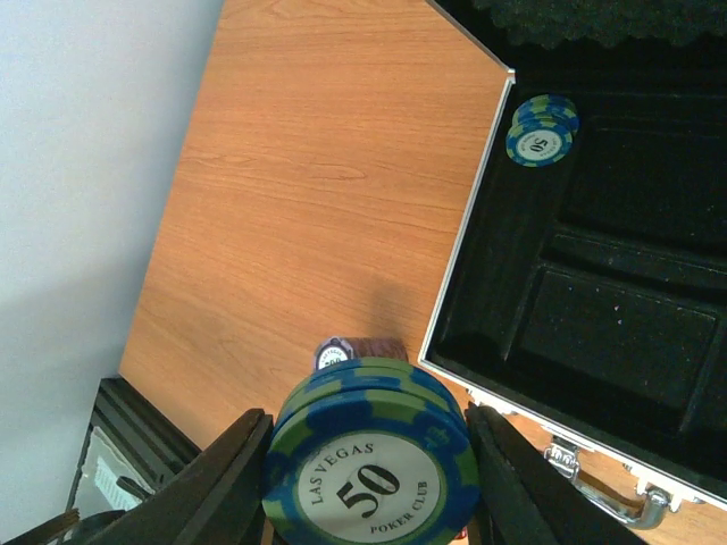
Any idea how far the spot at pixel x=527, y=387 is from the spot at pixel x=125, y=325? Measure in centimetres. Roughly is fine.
~60cm
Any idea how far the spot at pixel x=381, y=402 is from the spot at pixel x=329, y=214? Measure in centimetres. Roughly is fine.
~36cm
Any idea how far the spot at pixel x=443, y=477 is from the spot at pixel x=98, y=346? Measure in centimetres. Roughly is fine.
~69cm
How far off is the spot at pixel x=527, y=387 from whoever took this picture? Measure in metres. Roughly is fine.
Close to 0.27m.
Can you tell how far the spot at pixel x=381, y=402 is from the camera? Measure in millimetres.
Roughly 74mm from the viewpoint.
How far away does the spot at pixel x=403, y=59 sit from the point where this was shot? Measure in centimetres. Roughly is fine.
Looks like 39cm.
